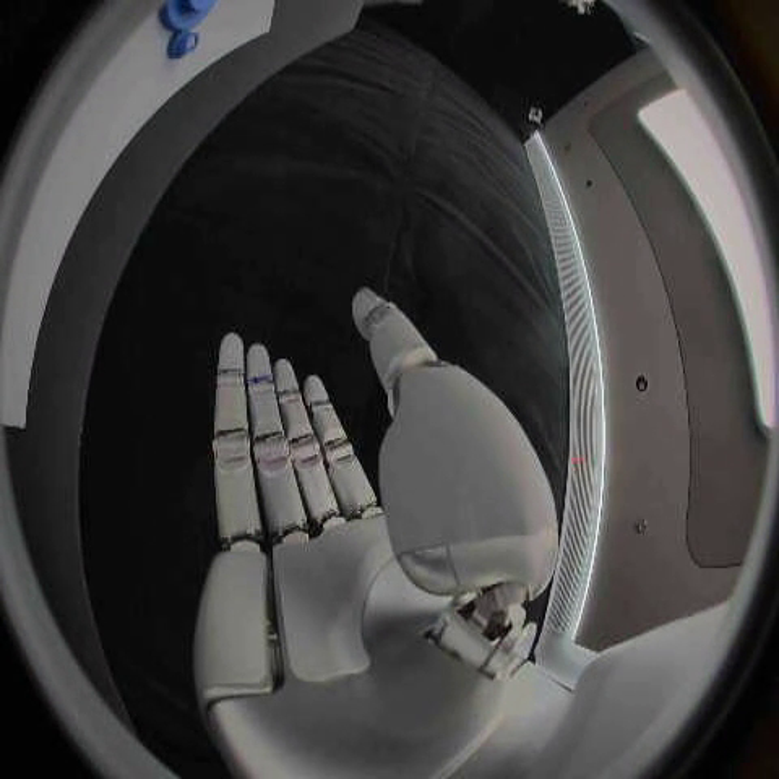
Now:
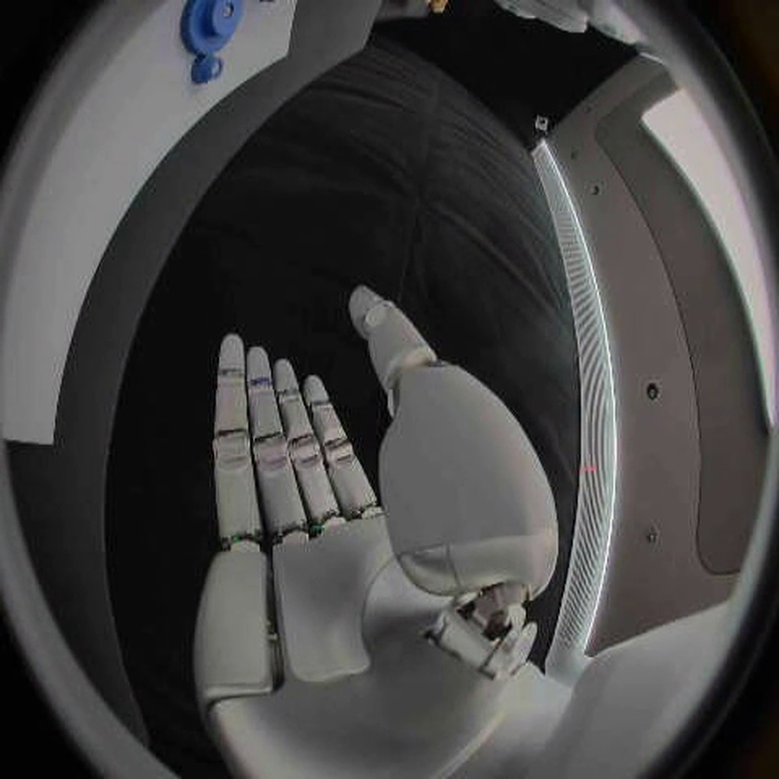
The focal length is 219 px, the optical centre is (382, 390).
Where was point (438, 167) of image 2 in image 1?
[429, 154]
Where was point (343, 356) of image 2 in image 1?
[326, 345]
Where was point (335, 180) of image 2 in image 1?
[321, 166]
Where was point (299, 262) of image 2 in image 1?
[282, 249]
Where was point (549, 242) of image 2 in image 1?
[540, 233]
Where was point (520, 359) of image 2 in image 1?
[509, 349]
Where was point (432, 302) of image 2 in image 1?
[420, 290]
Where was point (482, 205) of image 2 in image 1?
[473, 193]
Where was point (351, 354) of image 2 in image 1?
[335, 343]
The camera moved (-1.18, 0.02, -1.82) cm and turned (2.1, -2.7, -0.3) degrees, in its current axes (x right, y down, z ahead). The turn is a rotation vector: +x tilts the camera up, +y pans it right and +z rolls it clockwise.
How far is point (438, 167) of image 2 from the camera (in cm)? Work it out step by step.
Same point in image 1: (429, 154)
Lens distortion: too large to triangulate
Estimated depth ≈ 89.6 cm
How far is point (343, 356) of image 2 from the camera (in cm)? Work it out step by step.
Same point in image 1: (326, 345)
Lens distortion: too large to triangulate
Estimated depth ≈ 58.6 cm
